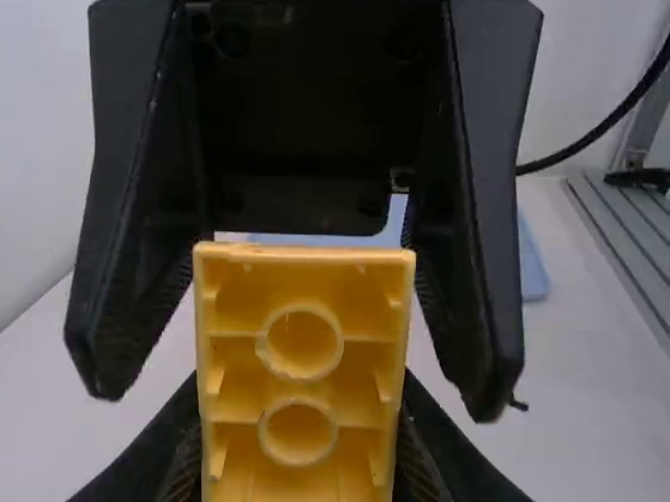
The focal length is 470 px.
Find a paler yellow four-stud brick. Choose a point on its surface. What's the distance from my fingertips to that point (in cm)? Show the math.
Where the fingertips would meet: at (299, 390), depth ≈ 9.5 cm
Paler yellow four-stud brick: at (303, 326), depth ≈ 7.0 cm
Forward = object depth - fingertip depth = 7.0 - 9.5 = -2.5 cm
Right of the fingertips ≈ 0.1 cm
Down from the fingertips ≈ -1.9 cm
Distance = sqrt(forward^2 + right^2 + down^2) = sqrt((-2.5)^2 + 0.1^2 + (-1.9)^2) = 3.1 cm
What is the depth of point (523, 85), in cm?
8.3
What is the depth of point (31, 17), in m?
0.49
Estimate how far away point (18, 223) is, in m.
0.51
